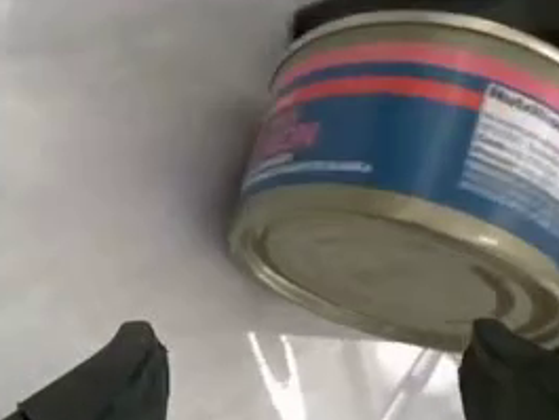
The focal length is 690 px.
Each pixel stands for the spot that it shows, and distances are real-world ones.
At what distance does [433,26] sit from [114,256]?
3.17 inches

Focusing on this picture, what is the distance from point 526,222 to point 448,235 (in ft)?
0.05

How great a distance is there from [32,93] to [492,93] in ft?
0.29

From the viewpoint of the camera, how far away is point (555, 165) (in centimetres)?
13.8

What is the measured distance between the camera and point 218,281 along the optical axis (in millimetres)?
172

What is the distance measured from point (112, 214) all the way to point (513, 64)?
0.284ft

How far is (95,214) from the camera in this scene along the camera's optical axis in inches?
5.47

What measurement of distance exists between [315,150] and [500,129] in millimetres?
36

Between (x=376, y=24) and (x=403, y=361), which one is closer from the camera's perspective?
(x=376, y=24)

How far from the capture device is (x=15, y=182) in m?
0.12

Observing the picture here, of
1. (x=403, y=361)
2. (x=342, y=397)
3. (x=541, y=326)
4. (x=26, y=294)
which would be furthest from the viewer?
(x=403, y=361)

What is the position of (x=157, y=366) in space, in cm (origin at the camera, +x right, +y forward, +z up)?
(-1.7, 9.2, -2.1)

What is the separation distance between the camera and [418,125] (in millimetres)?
134

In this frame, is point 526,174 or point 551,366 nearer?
point 551,366

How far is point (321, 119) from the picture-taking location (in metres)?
0.14

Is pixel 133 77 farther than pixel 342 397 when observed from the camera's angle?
No

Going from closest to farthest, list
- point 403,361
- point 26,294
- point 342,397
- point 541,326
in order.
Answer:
point 26,294 → point 541,326 → point 342,397 → point 403,361

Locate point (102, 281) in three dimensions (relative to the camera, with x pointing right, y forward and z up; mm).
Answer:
(-37, 140, -15)

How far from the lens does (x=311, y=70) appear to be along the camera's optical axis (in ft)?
0.49

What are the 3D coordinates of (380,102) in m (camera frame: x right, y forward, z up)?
(0.020, 0.138, 0.021)

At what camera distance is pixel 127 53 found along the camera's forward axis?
14.9 centimetres

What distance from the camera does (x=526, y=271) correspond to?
0.437 ft
